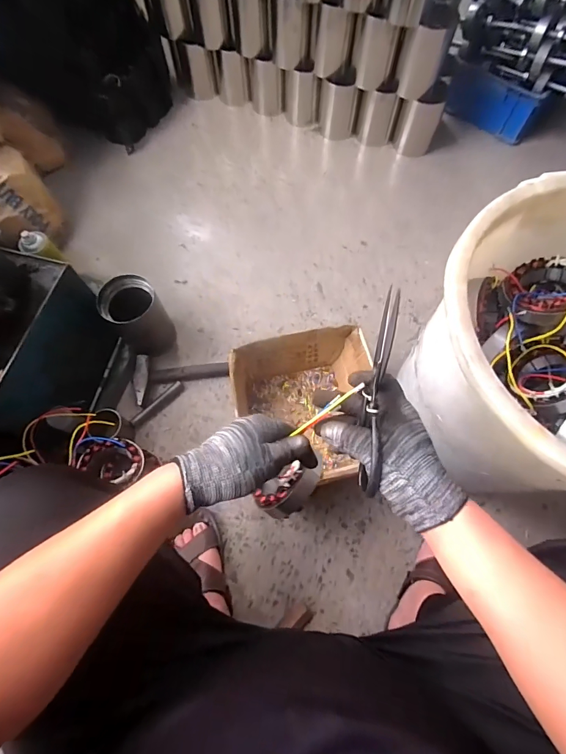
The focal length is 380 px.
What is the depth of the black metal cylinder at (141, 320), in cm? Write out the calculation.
Endpoints: (107, 281), (171, 349)
True size ≈ 21.5 cm
Size in pixels = sqrt((171 - 107)^2 + (349 - 281)^2) = 93 px
Depth = focal length * true size / size in pixels = 380 * 21.5 / 93 = 87.8 cm
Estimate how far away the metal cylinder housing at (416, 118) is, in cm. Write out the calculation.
Endpoints: (439, 79), (409, 157)
True size ≈ 25.1 cm
Size in pixels = sqrt((439 - 409)^2 + (157 - 79)^2) = 84 px
Depth = focal length * true size / size in pixels = 380 * 25.1 / 84 = 113.5 cm
